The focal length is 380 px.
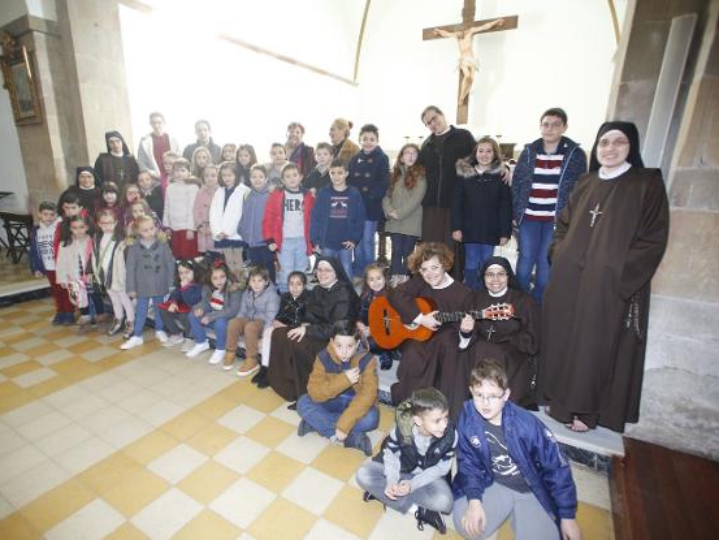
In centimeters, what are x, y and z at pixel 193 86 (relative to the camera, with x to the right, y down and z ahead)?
(-318, -350, 715)

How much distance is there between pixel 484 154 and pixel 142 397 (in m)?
4.11

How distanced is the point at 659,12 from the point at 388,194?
267 centimetres

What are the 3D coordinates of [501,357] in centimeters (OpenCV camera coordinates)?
(110, 68, 299)

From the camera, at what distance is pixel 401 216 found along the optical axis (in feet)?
14.3

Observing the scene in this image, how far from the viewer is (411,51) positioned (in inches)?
458

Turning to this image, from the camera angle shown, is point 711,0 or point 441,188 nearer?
point 711,0

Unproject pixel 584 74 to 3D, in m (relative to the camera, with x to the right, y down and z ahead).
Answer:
(5.72, -4.97, 9.82)

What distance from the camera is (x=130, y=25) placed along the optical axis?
635 centimetres

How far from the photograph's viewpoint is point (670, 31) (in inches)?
105

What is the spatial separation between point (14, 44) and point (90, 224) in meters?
4.12

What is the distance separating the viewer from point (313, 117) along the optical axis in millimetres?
10376

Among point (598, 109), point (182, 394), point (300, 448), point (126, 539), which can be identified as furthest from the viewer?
point (598, 109)

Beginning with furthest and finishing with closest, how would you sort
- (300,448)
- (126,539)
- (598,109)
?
(598,109)
(300,448)
(126,539)

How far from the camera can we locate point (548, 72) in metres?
10.1

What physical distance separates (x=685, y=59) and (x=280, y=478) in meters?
4.04

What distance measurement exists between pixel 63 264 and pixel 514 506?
5691 millimetres

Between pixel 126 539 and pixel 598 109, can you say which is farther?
pixel 598 109

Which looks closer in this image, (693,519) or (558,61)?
(693,519)

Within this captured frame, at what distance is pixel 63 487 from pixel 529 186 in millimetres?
4427

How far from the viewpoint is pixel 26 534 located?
7.40 feet

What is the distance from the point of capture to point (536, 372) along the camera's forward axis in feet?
10.0

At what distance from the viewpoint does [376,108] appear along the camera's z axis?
12.2 meters
